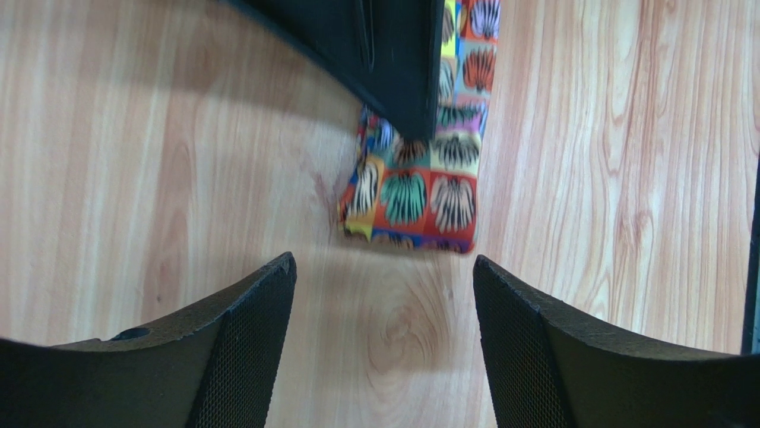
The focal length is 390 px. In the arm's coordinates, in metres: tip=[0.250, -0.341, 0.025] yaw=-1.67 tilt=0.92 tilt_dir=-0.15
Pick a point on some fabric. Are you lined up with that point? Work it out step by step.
Fabric: at (407, 204)
Spot straight below the gripper: (380, 263)
Gap right in the image ≈ 0.010 m
Gap up in the image ≈ 0.024 m
Image right, in the arm's axes = (cos(yaw), sin(yaw)) = (cos(-1.67), sin(-1.67)) = (-0.099, -0.995)
Image up, in the arm's axes = (-sin(yaw), cos(yaw)) = (0.995, -0.099)
Move = gap right × image right + gap up × image up = 0.010 × (-0.099, -0.995) + 0.024 × (0.995, -0.099) = (0.023, -0.012) m
New position = tip + move = (0.250, -0.341) + (0.023, -0.012) = (0.273, -0.353) m
Length of the move = √(0.023² + (-0.012)²) = 0.026 m
Lined up (within 0.02 m)? 0.026 ≥ 0.02, so no
